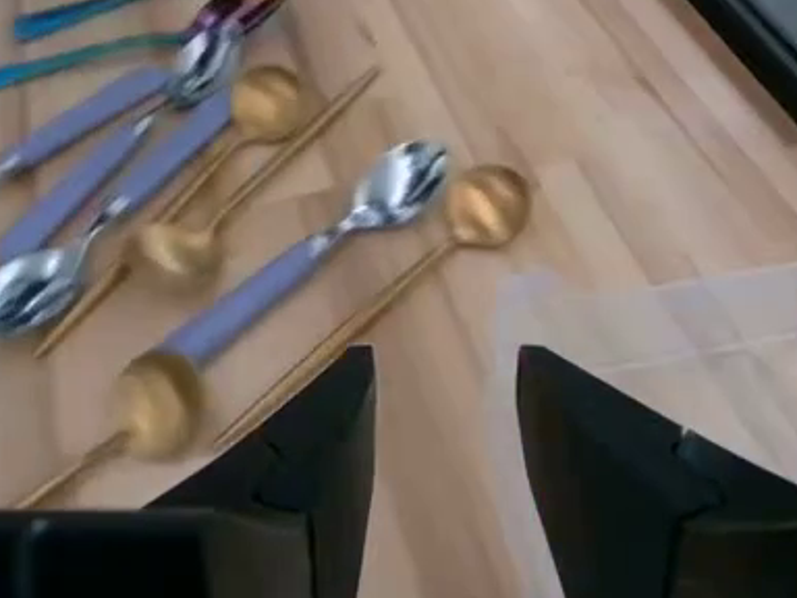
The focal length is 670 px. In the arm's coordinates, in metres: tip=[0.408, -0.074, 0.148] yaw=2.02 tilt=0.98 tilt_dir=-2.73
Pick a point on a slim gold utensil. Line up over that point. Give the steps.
Slim gold utensil: pixel (486, 192)
Going straight down, the gripper lands at: (402, 563)
Offset right in the image: about 0.038 m
Offset up in the image: about 0.153 m
Image right, in the arm's axes = (cos(yaw), sin(yaw)) = (cos(2.02), sin(2.02)) = (-0.434, 0.901)
Image up, in the arm's axes = (-sin(yaw), cos(yaw)) = (-0.901, -0.434)
Move = offset right * image right + offset up * image up = 0.038 * (-0.434, 0.901) + 0.153 * (-0.901, -0.434) = (-0.154, -0.032) m
Target = tip + move = (0.408, -0.074) + (-0.154, -0.032) = (0.254, -0.106) m
Length of the move = sqrt((-0.154)^2 + (-0.032)^2) = 0.157 m
Lined up before moving (within 0.02 m)? 0.157 >= 0.02, so no
